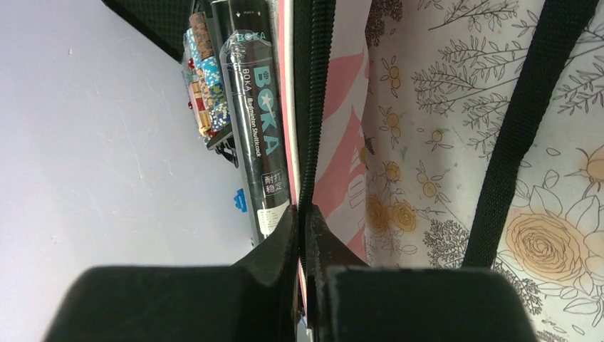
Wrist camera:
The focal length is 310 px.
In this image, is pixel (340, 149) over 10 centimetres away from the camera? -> yep
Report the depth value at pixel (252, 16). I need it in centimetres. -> 35.6 centimetres
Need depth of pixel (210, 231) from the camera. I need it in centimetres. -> 78.2 centimetres
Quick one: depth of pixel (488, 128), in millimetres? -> 178 millimetres
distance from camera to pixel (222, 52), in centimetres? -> 37.7 centimetres
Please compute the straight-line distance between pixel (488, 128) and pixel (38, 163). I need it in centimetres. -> 80.6 centimetres
